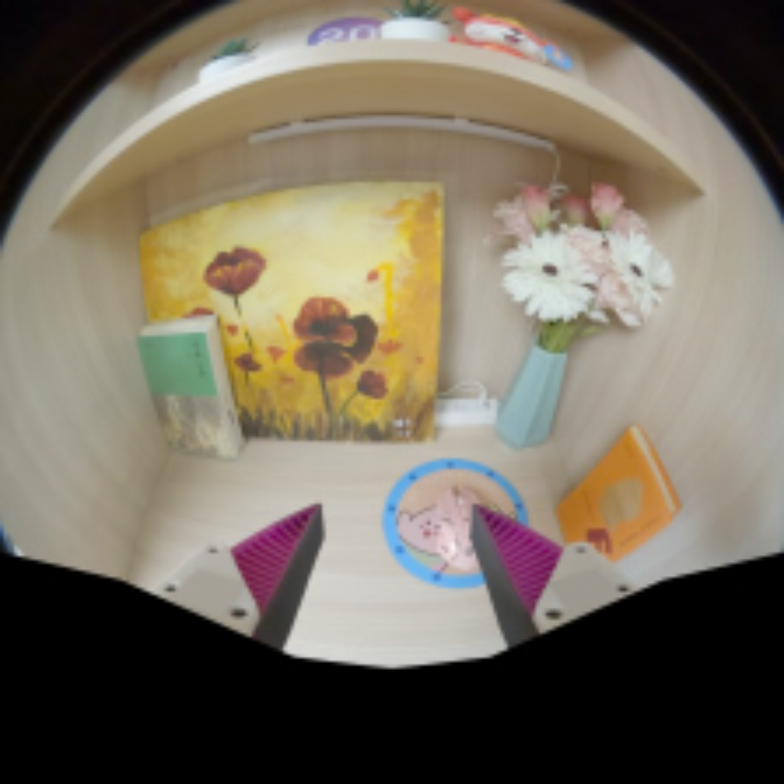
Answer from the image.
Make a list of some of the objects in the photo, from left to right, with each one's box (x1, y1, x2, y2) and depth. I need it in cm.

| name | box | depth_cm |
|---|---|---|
| green and white book | [136, 315, 245, 458] | 39.2 |
| yellow poppy painting | [140, 182, 444, 441] | 39.1 |
| blue round coaster | [382, 458, 528, 588] | 38.6 |
| white power strip | [434, 399, 497, 427] | 53.7 |
| pink and white flower bouquet | [494, 182, 676, 354] | 26.2 |
| light blue vase | [497, 346, 567, 448] | 43.4 |
| orange book | [556, 424, 682, 560] | 26.1 |

